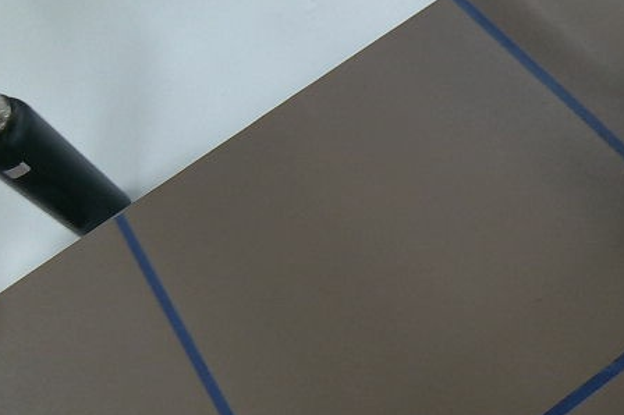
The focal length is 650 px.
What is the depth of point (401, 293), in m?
0.551
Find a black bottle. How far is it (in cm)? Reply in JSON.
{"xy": [7, 135], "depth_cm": 58.3}
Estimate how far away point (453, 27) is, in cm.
65.0
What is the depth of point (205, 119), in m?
0.792
